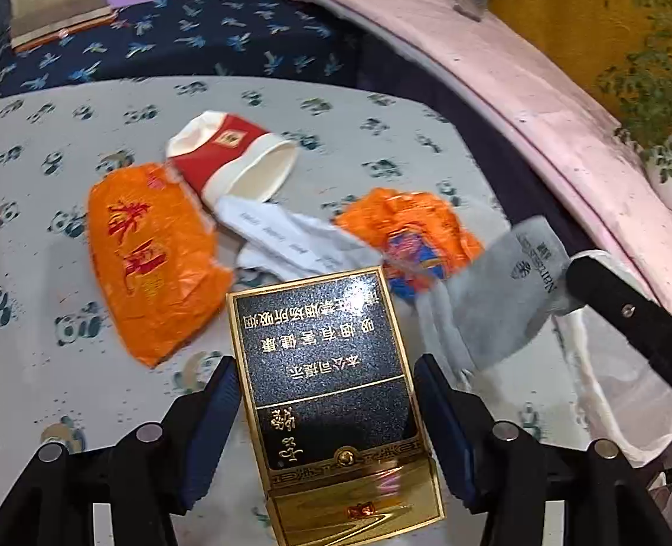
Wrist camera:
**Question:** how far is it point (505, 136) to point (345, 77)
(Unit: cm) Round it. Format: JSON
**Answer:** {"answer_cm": 44}

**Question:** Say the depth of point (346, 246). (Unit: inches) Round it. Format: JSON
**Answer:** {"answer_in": 9}

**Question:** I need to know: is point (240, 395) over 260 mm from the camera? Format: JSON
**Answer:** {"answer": false}

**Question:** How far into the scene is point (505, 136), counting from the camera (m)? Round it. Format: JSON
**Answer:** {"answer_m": 0.44}

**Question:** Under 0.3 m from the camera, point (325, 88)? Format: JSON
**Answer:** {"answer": false}

